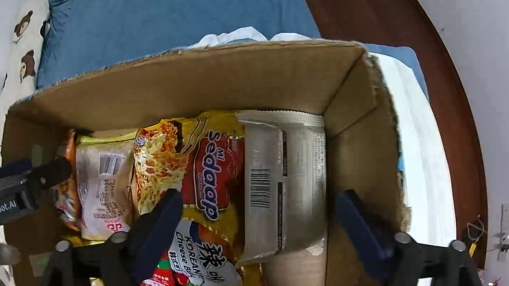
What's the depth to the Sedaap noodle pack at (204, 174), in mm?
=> 154 millimeters
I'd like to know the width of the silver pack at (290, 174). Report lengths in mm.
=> 60 millimeters
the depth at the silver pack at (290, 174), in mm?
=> 143 millimeters
